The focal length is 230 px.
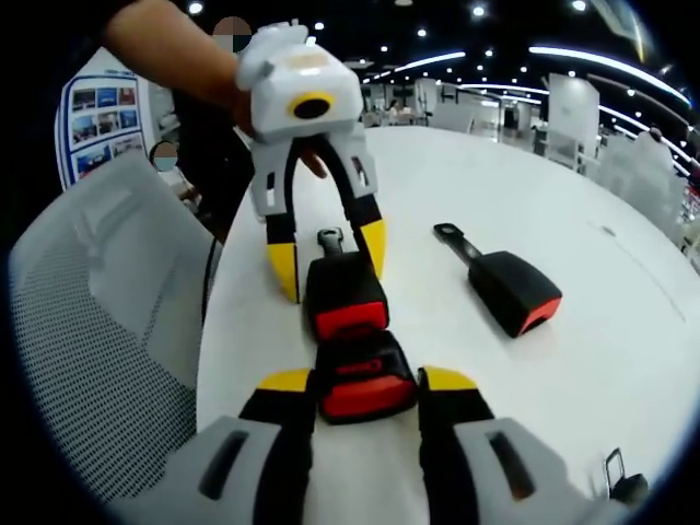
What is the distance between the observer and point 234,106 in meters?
0.146

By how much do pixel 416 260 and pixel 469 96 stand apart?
651.7cm

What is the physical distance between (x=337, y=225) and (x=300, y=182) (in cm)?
23.6

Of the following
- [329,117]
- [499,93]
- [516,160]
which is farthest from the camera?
[499,93]

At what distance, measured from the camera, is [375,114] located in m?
4.856

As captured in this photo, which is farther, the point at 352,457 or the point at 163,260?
the point at 163,260

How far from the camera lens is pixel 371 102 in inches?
195.69

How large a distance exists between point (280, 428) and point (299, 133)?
16.8 centimetres

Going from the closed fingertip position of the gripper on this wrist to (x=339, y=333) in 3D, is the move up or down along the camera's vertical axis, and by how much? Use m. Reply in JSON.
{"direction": "up", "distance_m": 0.024}

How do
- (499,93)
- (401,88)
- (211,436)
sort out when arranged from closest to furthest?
1. (211,436)
2. (499,93)
3. (401,88)

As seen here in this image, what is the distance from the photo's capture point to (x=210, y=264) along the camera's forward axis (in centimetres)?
24.4

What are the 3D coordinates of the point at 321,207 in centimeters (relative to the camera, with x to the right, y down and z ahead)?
(-5.4, -8.9, 32.8)

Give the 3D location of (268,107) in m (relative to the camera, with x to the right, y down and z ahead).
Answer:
(-0.052, -0.094, 0.104)

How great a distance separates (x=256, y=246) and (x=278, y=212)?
0.381 feet

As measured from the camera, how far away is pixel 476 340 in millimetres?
136

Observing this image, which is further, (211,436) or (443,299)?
(443,299)

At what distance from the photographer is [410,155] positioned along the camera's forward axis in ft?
1.908

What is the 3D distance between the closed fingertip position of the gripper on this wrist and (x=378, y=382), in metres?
0.031

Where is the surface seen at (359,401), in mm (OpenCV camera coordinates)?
(1, 62, 94)

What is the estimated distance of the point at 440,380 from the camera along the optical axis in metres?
0.091

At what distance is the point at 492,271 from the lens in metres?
0.150

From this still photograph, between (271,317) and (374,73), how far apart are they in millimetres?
6847

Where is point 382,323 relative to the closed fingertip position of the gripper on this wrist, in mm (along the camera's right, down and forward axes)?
(11, -28, 10)

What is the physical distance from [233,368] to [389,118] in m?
5.981

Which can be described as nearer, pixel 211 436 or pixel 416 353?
pixel 211 436

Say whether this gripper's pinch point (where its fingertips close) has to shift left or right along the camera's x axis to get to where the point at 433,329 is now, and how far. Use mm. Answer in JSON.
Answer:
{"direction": "right", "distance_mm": 48}

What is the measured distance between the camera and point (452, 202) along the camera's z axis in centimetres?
31.2
